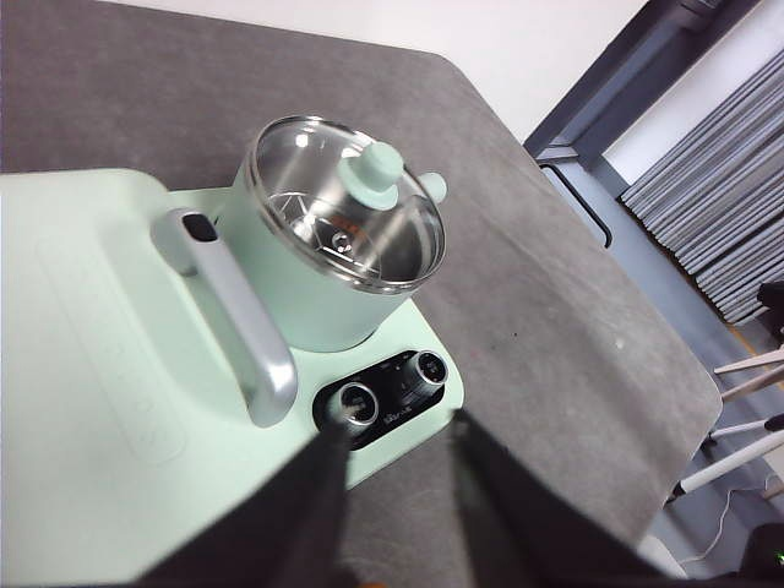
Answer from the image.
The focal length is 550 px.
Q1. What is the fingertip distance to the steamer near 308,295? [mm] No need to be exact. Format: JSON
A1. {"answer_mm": 253}

